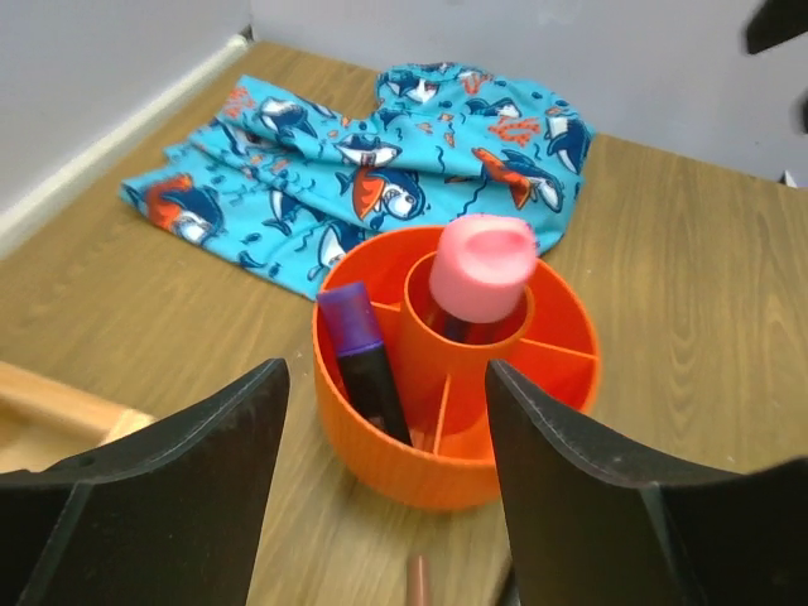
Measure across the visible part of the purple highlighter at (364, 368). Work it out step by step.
Physical size: about 2.4 cm
Edge pixels: (342, 376), (388, 361)
Size in the image = sqrt((388 - 342)^2 + (376 - 361)^2) = 48 px
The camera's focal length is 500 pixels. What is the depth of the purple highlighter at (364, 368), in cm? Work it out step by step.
Distance = focal length * physical size / size in the image = 500 * 2.4 / 48 = 25.0 cm
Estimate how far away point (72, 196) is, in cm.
42.2
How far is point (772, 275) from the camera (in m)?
0.43
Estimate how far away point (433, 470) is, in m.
0.21
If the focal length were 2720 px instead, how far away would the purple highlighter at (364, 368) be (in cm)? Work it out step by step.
Distance = focal length * physical size / size in the image = 2720 * 2.4 / 48 = 136.0 cm
